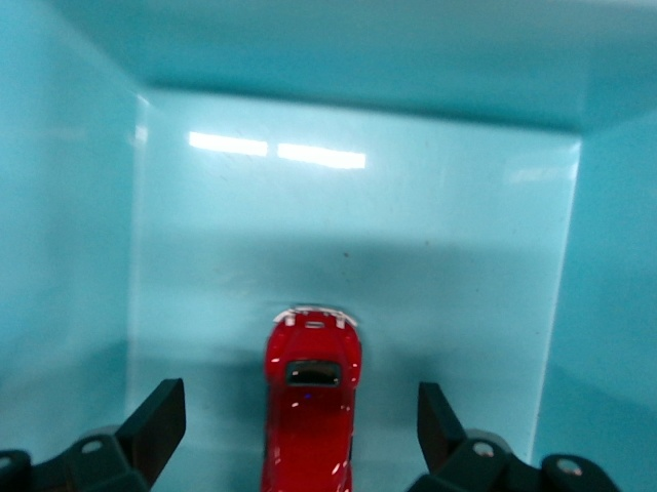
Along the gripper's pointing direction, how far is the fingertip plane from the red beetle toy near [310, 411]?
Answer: About 0.9 centimeters.
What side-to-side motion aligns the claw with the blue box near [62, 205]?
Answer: 8.9 centimeters to the left.
